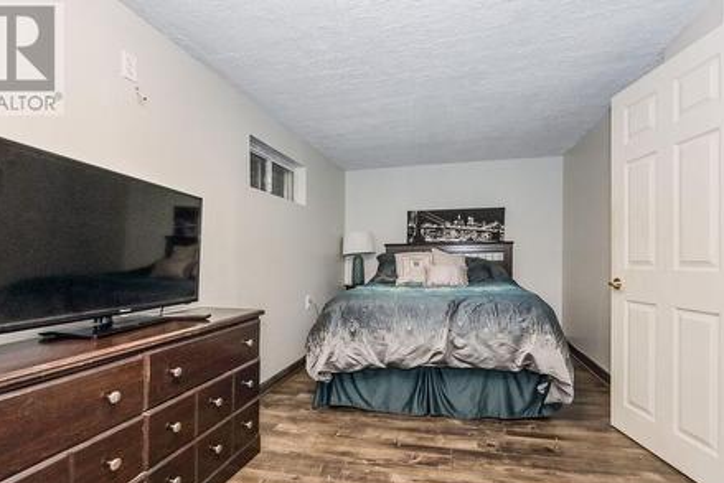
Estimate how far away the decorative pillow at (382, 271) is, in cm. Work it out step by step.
Edges: (383, 252), (383, 284)
Real size ≈ 36.7 cm
Size in pixels = 284 − 252 = 32 px
Focal length ≈ 370 px
Distance = focal length × real size ÷ size in pixels = 370 × 36.7 ÷ 32 = 424.3 cm
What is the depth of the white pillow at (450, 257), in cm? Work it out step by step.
Edges: (431, 256), (465, 258)
Real size ≈ 37.9 cm
Size in pixels = √((465 − 431)² + (258 − 256)²) = 34 px
Distance = focal length × real size ÷ size in pixels = 370 × 37.9 ÷ 34 = 412.4 cm
